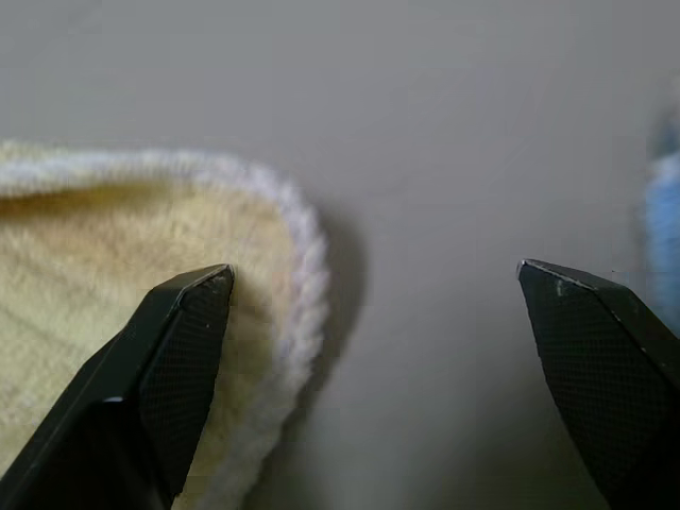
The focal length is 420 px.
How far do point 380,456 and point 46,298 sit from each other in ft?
0.28

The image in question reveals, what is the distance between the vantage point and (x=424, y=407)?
3.69 inches

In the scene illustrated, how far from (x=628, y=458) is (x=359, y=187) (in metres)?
0.09

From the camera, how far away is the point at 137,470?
6.1cm

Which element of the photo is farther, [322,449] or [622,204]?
[622,204]

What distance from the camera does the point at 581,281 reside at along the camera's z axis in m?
0.08

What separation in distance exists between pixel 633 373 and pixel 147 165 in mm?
111

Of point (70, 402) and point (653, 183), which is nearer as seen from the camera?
point (70, 402)

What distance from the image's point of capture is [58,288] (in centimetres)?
9.9

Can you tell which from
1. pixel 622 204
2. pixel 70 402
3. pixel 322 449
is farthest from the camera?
pixel 622 204

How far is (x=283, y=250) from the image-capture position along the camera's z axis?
0.331ft

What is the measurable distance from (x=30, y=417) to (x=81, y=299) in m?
0.03

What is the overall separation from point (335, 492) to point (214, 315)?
44 millimetres

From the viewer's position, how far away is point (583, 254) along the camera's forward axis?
11.3 cm

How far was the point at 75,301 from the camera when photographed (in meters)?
0.10

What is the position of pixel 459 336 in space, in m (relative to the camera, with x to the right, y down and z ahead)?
(0.030, 0.020, 0.102)

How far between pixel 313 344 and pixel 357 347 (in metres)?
0.01

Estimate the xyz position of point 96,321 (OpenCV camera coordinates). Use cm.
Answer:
(-5.5, 1.5, 9.5)

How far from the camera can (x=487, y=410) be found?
0.305 feet

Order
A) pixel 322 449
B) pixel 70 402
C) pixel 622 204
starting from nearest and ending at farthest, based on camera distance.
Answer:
pixel 70 402, pixel 322 449, pixel 622 204

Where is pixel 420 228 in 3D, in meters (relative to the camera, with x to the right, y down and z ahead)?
(0.024, -0.007, 0.118)

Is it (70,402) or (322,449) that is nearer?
(70,402)

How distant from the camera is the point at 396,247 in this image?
0.11 meters
